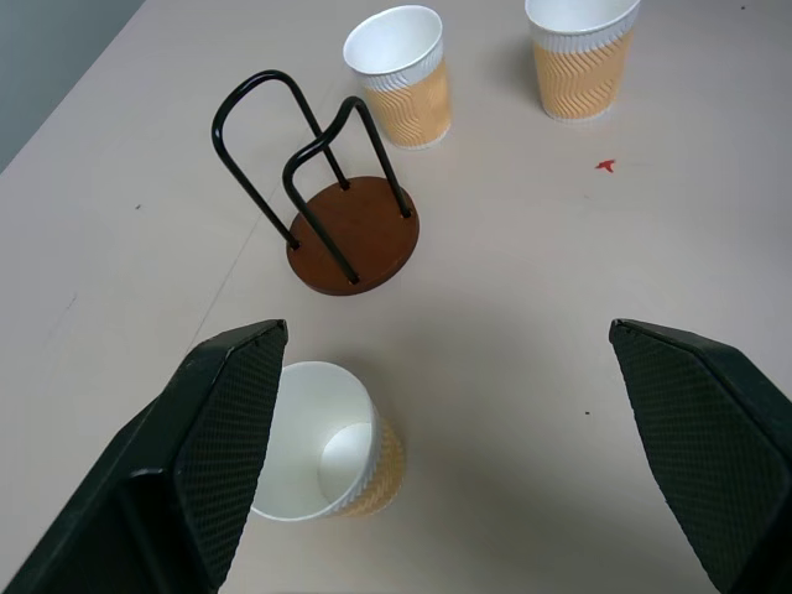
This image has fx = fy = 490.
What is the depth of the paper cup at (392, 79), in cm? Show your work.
Physical span: about 6.5 cm
Edge pixels: (361, 83), (446, 73)
Apparent span = sqrt((446 - 361)^2 + (83 - 73)^2) = 86 px
Depth = focal length * physical span / apparent span = 490 * 6.5 / 86 = 37.0 cm
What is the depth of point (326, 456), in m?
0.302
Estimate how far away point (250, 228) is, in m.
0.416
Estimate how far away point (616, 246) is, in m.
0.313
